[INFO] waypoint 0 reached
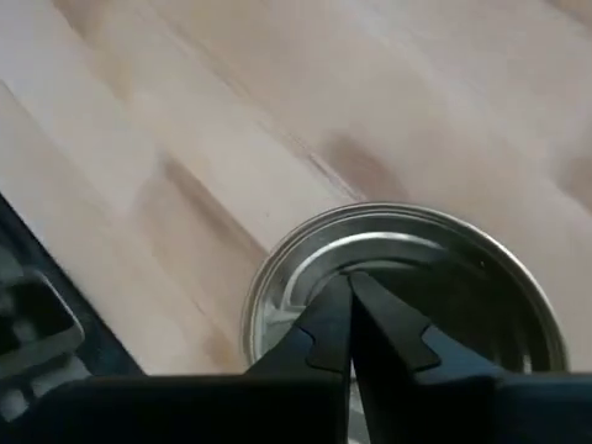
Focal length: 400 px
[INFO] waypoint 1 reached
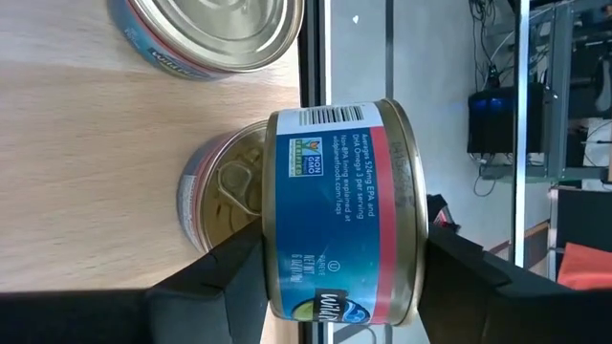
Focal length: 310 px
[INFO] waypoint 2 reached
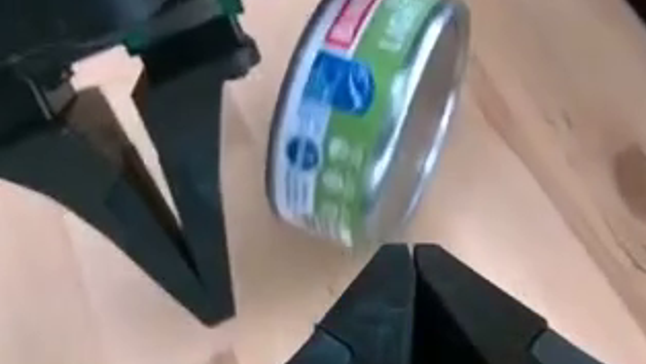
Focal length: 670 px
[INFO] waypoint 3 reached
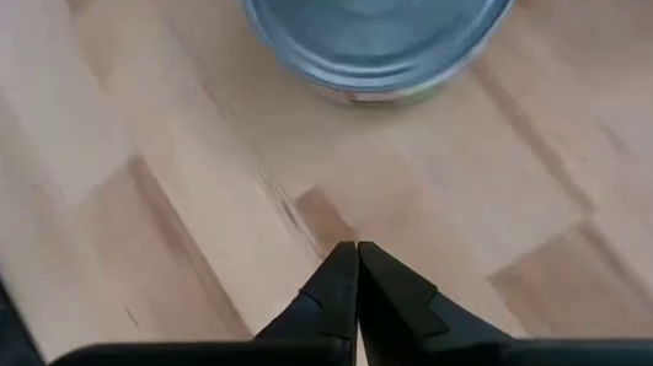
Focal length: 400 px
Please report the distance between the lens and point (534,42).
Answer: 144 mm
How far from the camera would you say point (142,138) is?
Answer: 172 mm
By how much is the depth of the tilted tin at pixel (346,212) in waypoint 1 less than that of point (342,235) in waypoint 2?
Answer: 104 mm
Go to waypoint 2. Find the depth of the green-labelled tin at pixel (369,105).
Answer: 173 mm
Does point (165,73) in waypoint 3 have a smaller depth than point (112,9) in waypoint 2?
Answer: No
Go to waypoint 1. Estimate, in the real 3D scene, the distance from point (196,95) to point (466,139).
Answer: 2471 mm
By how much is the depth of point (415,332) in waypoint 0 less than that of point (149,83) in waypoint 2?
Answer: 77 mm
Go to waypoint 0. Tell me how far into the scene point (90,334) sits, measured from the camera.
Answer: 177 mm
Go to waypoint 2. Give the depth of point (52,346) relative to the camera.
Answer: 256 mm
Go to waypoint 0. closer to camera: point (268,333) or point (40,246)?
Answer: Point (268,333)
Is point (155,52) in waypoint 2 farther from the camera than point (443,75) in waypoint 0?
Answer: Yes
